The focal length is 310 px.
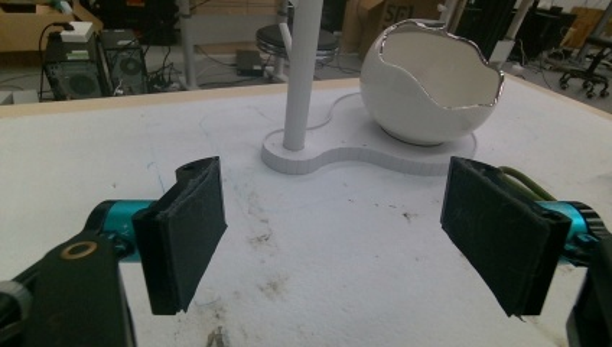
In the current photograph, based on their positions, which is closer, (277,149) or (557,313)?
(557,313)

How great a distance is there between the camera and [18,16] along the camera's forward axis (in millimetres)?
1667

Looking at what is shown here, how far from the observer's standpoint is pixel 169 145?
292 mm

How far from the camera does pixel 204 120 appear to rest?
336mm

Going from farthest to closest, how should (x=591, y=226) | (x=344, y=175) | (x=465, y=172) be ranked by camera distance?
(x=344, y=175) → (x=465, y=172) → (x=591, y=226)

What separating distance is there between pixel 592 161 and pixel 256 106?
421mm

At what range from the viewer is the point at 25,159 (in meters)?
0.25

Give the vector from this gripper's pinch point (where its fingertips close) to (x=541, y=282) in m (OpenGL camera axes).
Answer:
(0.042, -0.018, 0.044)

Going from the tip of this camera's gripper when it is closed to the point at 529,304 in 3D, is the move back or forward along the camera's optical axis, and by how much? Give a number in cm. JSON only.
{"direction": "back", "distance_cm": 4.1}

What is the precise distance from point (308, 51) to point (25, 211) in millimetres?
227

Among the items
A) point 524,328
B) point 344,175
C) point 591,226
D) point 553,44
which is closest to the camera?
point 591,226

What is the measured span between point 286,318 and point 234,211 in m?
0.09

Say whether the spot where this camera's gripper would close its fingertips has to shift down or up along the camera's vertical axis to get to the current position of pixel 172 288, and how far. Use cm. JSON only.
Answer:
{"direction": "down", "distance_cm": 1.9}

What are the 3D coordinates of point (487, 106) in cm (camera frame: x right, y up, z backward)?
(16.5, 6.0, -28.1)

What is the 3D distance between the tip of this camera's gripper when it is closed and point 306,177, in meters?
0.17

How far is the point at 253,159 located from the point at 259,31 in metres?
1.00

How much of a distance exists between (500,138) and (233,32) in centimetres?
164.5

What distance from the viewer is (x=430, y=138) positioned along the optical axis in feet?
0.98

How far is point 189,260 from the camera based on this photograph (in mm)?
75

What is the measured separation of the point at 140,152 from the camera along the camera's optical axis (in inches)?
10.94

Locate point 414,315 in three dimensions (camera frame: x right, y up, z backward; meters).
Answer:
(0.065, -0.085, -0.184)

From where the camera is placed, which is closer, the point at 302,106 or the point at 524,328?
the point at 524,328

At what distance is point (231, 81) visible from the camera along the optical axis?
195.6 cm

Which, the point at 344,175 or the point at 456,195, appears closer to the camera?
the point at 456,195

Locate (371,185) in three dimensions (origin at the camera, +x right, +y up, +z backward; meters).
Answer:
(0.060, -0.012, -0.281)

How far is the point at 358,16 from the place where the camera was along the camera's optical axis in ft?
8.76

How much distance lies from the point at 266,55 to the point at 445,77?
2095 millimetres
